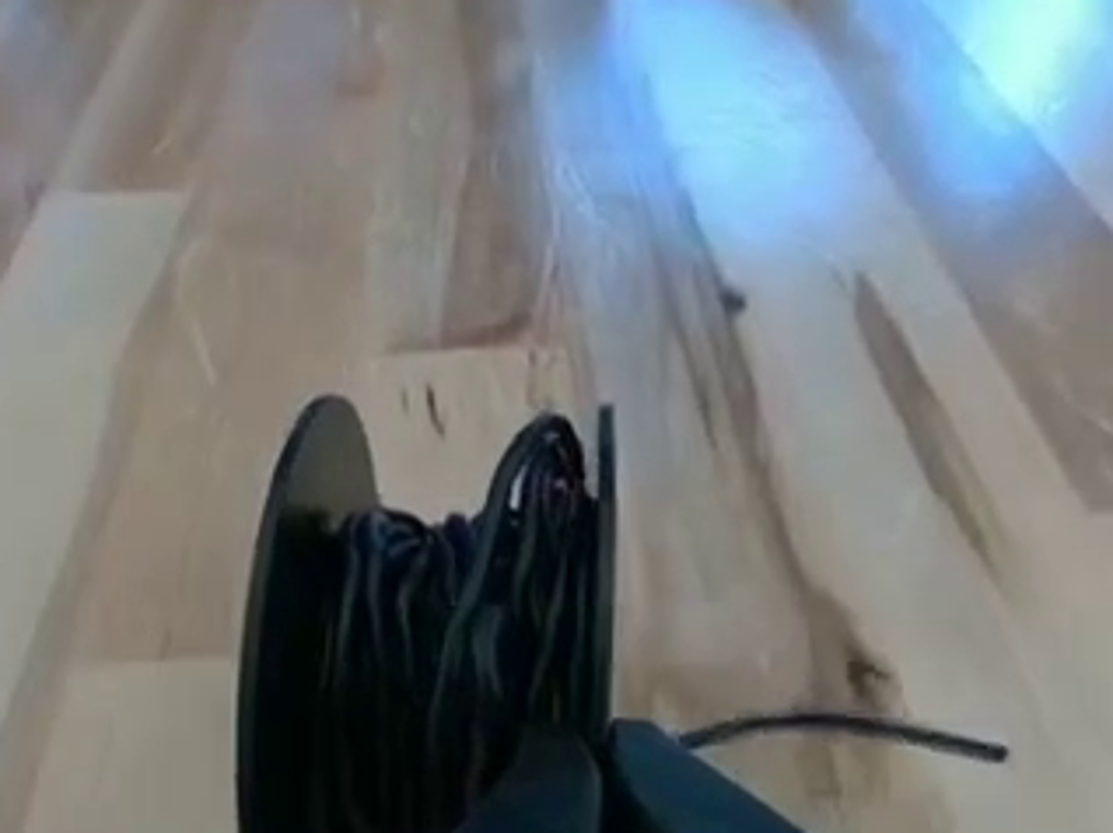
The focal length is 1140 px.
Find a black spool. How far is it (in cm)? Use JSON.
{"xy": [299, 691], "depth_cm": 12.4}
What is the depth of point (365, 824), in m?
0.124
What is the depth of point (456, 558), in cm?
13.0
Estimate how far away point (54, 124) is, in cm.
32.8
